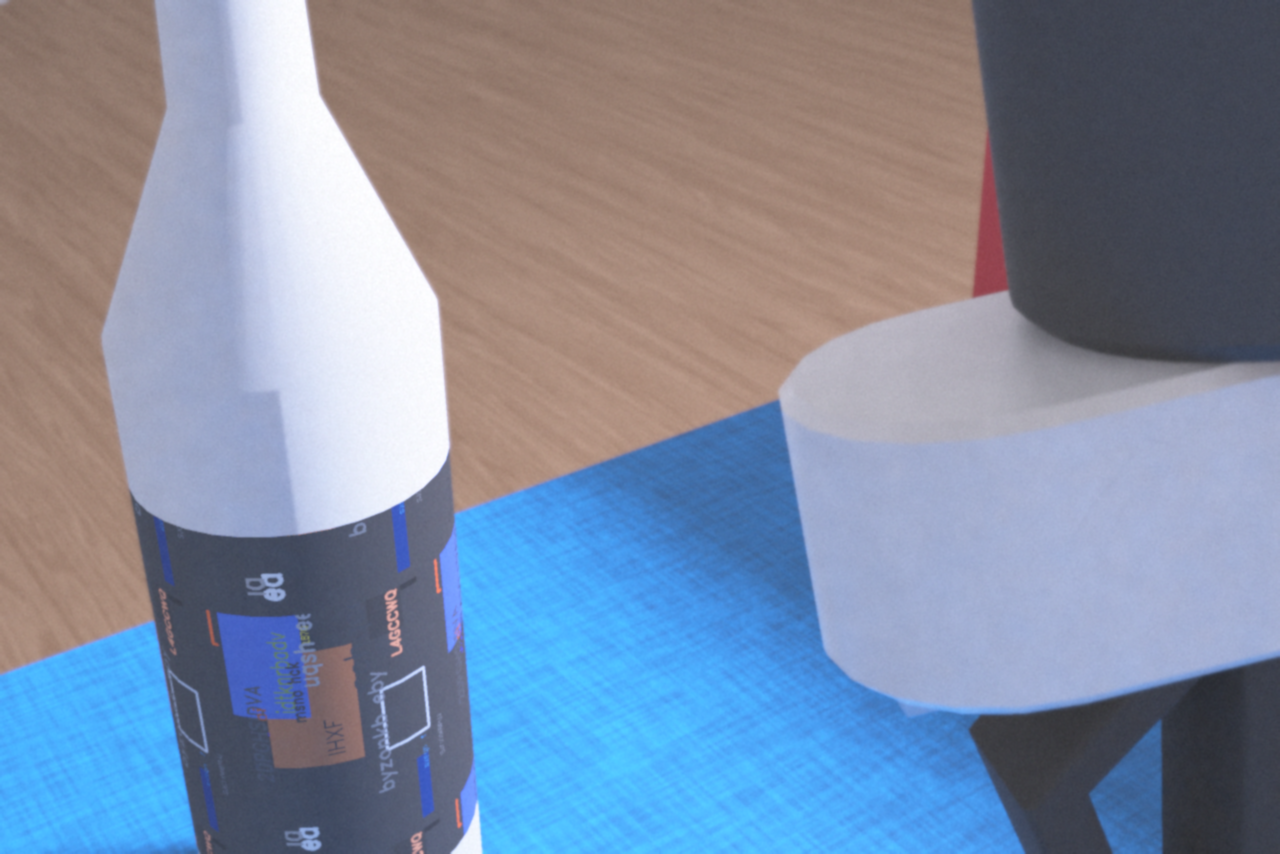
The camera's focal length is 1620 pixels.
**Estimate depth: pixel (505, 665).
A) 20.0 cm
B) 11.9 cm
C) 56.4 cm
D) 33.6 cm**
C

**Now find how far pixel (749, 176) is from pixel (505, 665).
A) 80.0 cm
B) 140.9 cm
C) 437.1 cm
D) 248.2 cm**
D

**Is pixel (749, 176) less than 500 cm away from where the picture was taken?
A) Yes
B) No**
A

